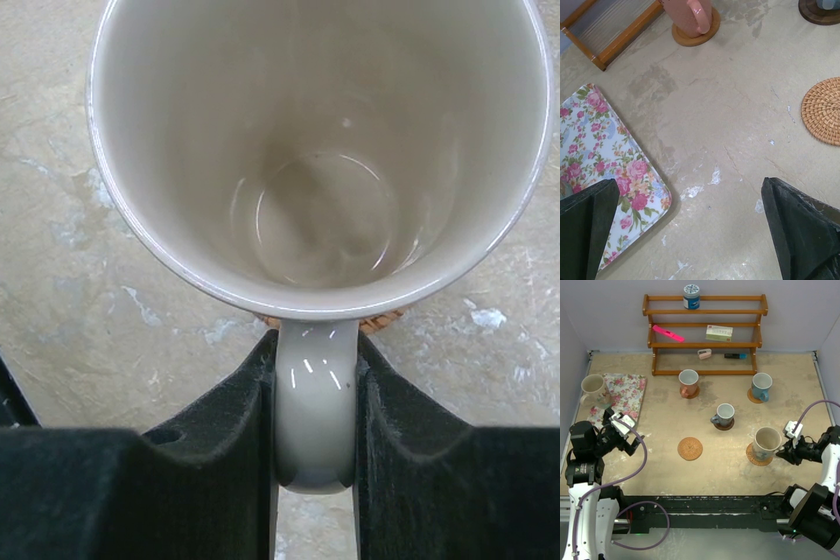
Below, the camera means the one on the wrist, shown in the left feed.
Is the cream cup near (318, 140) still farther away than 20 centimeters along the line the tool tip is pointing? no
